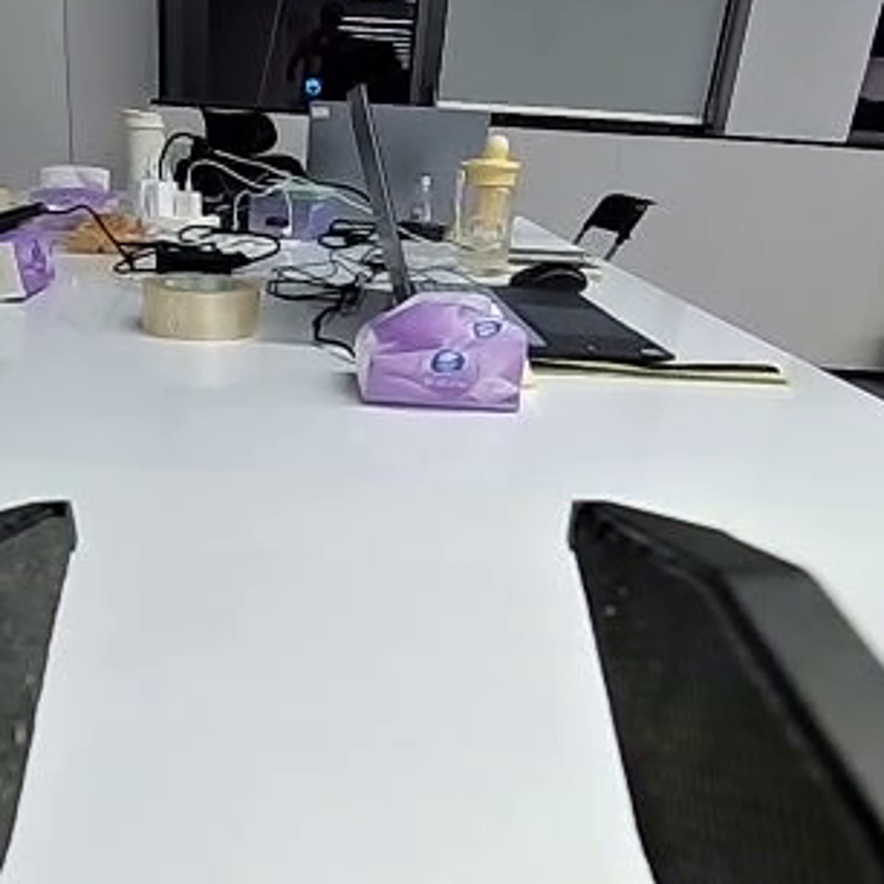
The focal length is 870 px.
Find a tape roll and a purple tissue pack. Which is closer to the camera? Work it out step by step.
Tape roll: pixel (186, 307), depth ≈ 79.2 cm
Purple tissue pack: pixel (443, 351), depth ≈ 63.0 cm
Comparison: 63.0 < 79.2
Closer to the camera: purple tissue pack
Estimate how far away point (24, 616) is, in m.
0.089
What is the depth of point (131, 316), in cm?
86.8
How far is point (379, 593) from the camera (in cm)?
38.8
